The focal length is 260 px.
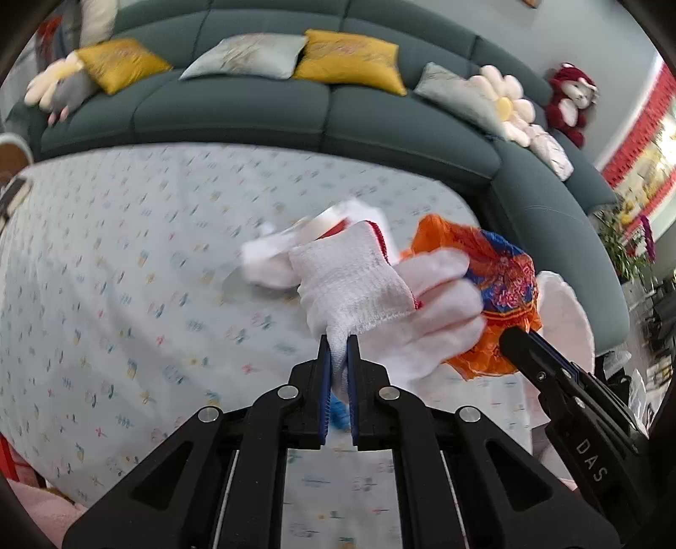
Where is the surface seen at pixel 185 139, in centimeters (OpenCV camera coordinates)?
(-50.8, -45.0, 66.9)

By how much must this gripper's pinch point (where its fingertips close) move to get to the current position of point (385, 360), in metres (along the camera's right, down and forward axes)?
(0.024, 0.010, 0.000)

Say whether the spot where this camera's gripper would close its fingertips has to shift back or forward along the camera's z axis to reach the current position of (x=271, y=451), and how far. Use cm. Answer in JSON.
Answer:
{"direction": "back", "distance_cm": 7.9}

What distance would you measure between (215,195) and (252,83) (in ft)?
2.08

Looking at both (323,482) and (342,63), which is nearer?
(323,482)

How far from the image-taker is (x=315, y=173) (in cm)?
40.0

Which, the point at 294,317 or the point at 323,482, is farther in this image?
the point at 294,317

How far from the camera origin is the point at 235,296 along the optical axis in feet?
0.86

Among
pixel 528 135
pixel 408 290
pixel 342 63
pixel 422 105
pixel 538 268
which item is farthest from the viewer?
pixel 528 135

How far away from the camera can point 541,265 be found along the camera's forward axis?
0.61 metres

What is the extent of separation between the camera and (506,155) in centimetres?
85.4

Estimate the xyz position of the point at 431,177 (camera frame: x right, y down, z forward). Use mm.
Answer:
(352, -373, 903)

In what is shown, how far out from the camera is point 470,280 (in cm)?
14.3

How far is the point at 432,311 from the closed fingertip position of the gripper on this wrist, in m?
0.05

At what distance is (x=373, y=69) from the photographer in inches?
29.43

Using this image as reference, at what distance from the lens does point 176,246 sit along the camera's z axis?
0.898ft

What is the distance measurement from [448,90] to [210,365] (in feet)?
3.77

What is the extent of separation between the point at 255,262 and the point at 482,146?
3.257 ft

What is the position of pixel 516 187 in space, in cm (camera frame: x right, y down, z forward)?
(65.8, -32.3, 76.2)

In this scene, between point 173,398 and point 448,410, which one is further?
point 448,410

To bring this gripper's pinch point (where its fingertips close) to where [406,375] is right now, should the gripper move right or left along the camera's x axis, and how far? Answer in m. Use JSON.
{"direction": "right", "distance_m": 0.037}

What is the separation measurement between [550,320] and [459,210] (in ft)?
1.09

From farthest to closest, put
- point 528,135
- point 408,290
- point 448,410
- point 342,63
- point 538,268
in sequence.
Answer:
point 528,135 > point 342,63 > point 538,268 > point 448,410 > point 408,290

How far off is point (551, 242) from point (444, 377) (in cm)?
68.0

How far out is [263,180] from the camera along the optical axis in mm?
366

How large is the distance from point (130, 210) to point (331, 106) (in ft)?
2.27

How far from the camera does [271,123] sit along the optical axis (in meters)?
0.69
